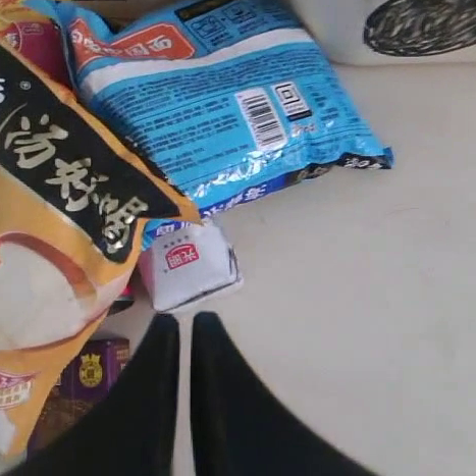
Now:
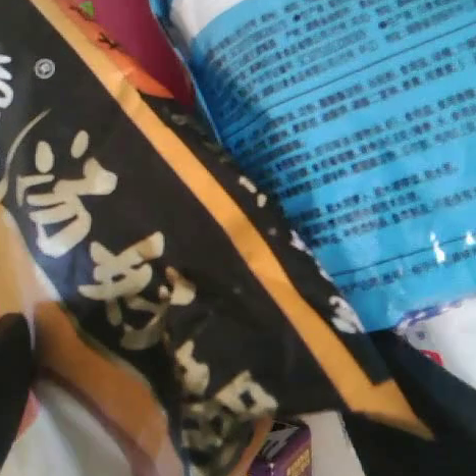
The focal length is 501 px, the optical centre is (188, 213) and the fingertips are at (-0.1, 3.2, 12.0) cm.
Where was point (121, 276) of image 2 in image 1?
[71, 172]
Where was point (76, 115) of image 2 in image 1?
[42, 107]
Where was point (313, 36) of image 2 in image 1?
[150, 96]
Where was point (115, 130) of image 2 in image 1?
[64, 115]
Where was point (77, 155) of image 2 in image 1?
[44, 124]
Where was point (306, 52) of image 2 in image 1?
[148, 102]
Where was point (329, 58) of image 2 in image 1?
[157, 105]
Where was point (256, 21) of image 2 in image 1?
[126, 89]
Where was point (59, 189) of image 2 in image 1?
[36, 136]
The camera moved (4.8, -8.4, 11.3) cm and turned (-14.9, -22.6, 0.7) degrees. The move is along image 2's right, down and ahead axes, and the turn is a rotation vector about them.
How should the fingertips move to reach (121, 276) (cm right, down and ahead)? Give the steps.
Match in image 1: (71, 172)
Lens distortion: small
Corrected for the turn = (71, 172) rotated by (14.9, 22.6, -0.7) degrees = (270, 35)
Disparity in y = 35 - 276 = -241 px
Pixels from centre = 35 - 213 = -178 px
Depth = (focal length * move down - pixels from centre * move ahead) / disparity = (501 * (-8.4) - (-178) * 11.3) / (-241) = (-4208.4 - (-2011.4)) / (-241) = -2197 / (-241) = 9.1 cm
Right of the camera = (x - centre x) * depth / focal length = (121 - 188) * 9.1 / 501 = -1.2 cm
Down from the camera = (y - centre y) * depth / focal length = (276 - 213) * 9.1 / 501 = 1.1 cm
Offset = (right, down, depth) - fingertips = (-1.2, 1.1, 9.1) - (-0.1, 3.2, 12.0) = (-1.1, -2.1, -2.9) cm
Between the fingers? no
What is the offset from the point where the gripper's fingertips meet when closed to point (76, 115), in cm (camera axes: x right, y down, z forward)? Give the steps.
Match in image 1: (42, 107)
Lens distortion: small
Corrected for the turn = (42, 107) rotated by (14.9, 22.6, -0.7) degrees = (239, -34)
Disparity in x = 239 - 76 = 163 px
Pixels from centre = 239 - 188 = 51 px
Depth = (focal length * move right - pixels from centre * move ahead) / disparity = (501 * 4.8 - 51 * 11.3) / 163 = (2404.8 - 576.3) / 163 = 1828.5 / 163 = 11.2 cm
Right of the camera = (x - centre x) * depth / focal length = (76 - 188) * 11.2 / 501 = -2.5 cm
Down from the camera = (y - centre y) * depth / focal length = (115 - 213) * 11.2 / 501 = -2.2 cm
Offset = (right, down, depth) - fingertips = (-2.5, -2.2, 11.2) - (-0.1, 3.2, 12.0) = (-2.4, -5.4, -0.8) cm
Between the fingers? no
